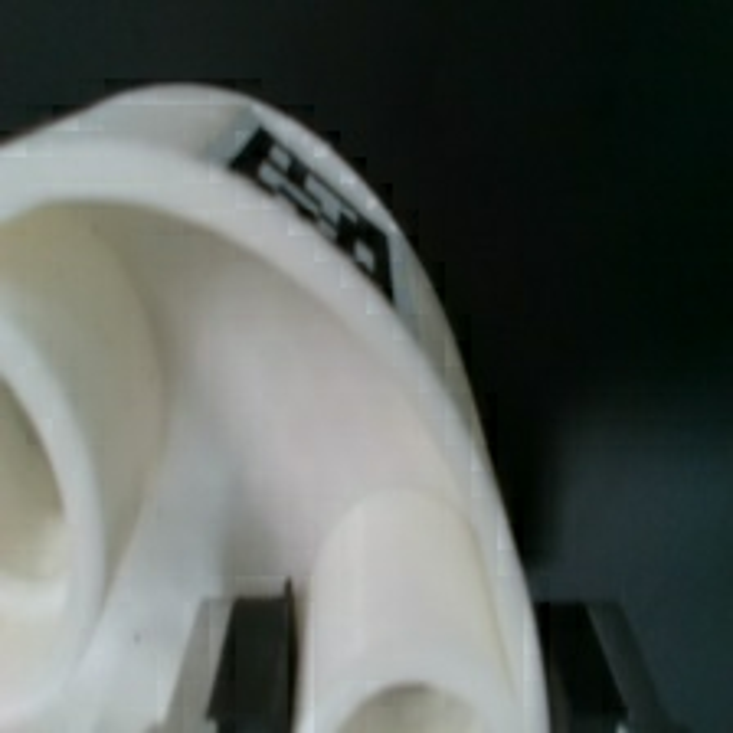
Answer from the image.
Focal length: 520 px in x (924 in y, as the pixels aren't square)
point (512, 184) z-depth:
0.085 metres.
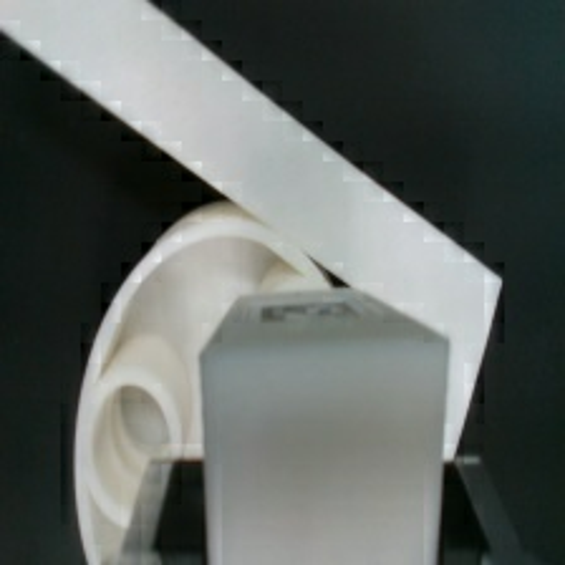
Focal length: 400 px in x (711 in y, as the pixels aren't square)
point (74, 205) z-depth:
0.147 metres.
